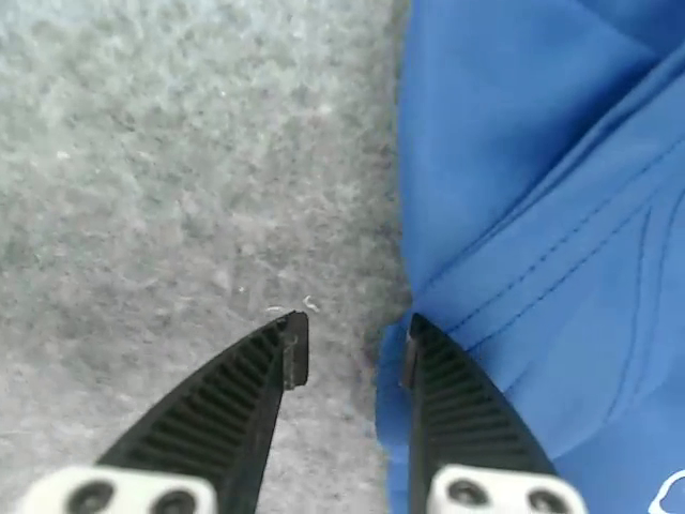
1. How far away from the viewer does the spot at pixel (515, 129) sit?
I'd say 0.118 m.
2. What depth does the camera see the spot at pixel (456, 413) at?
The camera is 0.095 m from the spot at pixel (456, 413).
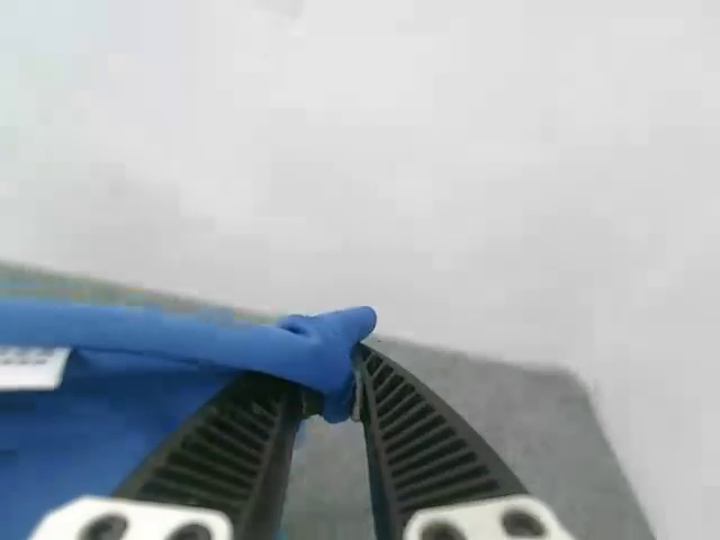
3. How far away from the viewer does the spot at pixel (258, 241) sit?
I'd say 0.550 m.
4. What depth does the camera see the spot at pixel (636, 29) at?
The camera is 0.445 m from the spot at pixel (636, 29).
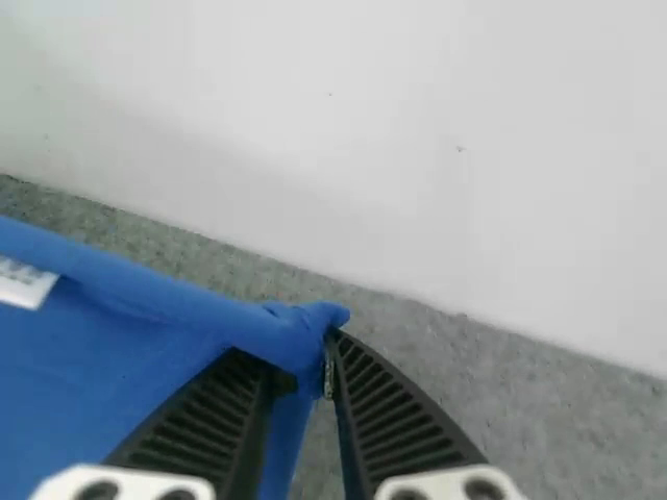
5. How far away from the viewer does the spot at pixel (636, 140) sit?
I'd say 0.255 m.
6. What depth does the camera see the spot at pixel (446, 157) at?
The camera is 0.277 m from the spot at pixel (446, 157).
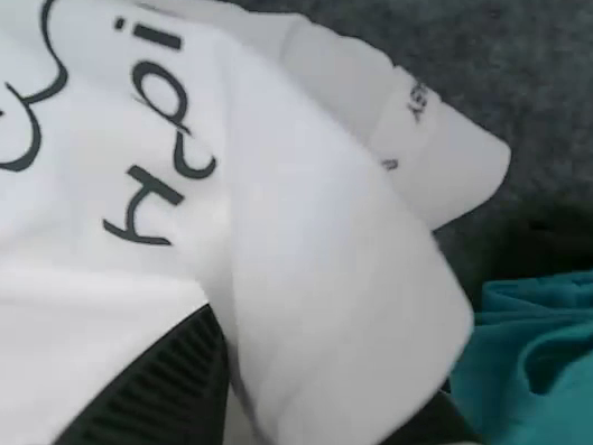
7. How far away from the viewer does the spot at pixel (563, 103) sit?
I'd say 0.182 m.
8. What depth does the camera see the spot at pixel (580, 114) at?
The camera is 0.182 m from the spot at pixel (580, 114).
